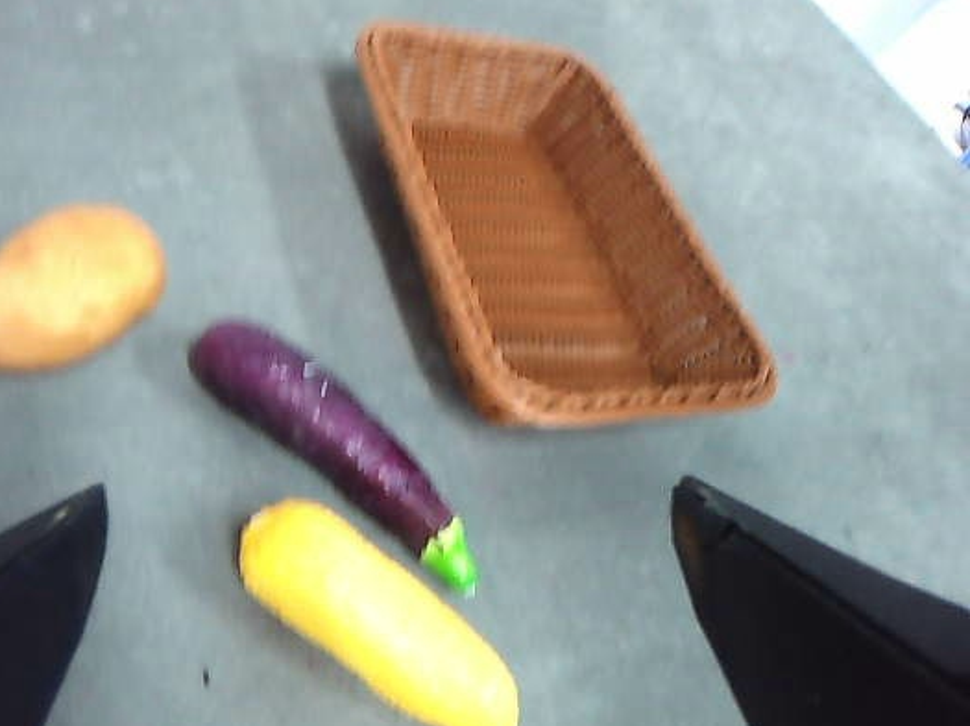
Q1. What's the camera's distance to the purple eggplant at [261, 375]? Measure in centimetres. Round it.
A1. Approximately 38 cm.

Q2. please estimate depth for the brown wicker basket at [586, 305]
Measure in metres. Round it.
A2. Approximately 0.54 m.

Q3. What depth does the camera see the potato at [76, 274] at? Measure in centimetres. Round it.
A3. Approximately 35 cm.

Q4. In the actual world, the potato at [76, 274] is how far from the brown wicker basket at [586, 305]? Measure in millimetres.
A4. Approximately 317 mm.

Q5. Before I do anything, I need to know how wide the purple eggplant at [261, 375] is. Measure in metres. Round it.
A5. Approximately 0.03 m.

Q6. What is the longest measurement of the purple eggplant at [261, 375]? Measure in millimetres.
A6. Approximately 153 mm.

